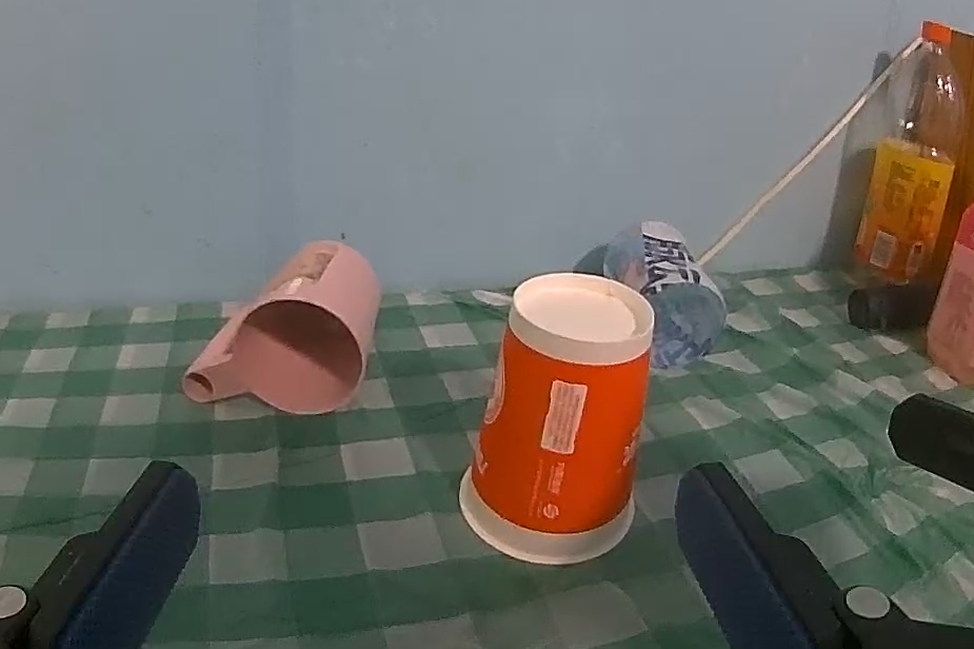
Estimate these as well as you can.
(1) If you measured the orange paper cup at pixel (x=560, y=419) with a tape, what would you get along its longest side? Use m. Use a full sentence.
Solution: In the real world, the longest dimension of the orange paper cup at pixel (x=560, y=419) is about 0.130m.
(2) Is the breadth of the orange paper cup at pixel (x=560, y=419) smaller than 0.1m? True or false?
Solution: True
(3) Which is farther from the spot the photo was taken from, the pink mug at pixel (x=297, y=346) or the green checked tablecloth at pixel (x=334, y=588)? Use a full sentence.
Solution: From the camera's viewpoint, the farther of the pink mug at pixel (x=297, y=346) and the green checked tablecloth at pixel (x=334, y=588) is the pink mug.
